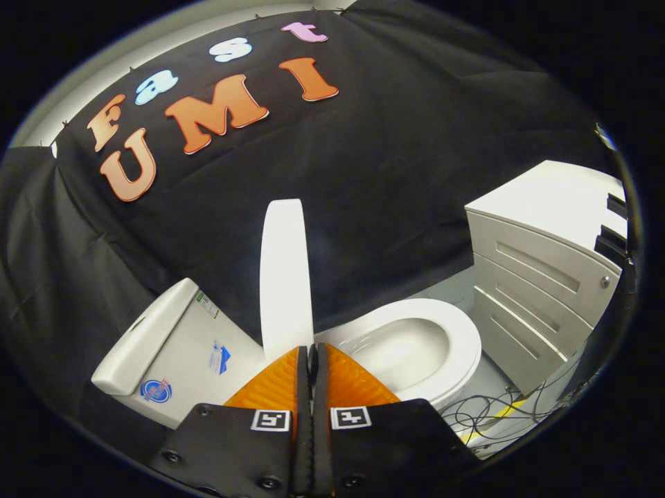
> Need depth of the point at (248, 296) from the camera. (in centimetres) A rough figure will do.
110
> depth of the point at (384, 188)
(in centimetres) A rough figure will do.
99
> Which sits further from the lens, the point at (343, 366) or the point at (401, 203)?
point at (401, 203)
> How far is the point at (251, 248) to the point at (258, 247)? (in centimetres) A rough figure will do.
3
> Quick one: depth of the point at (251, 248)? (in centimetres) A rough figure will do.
99
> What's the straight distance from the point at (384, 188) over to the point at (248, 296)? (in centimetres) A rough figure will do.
91
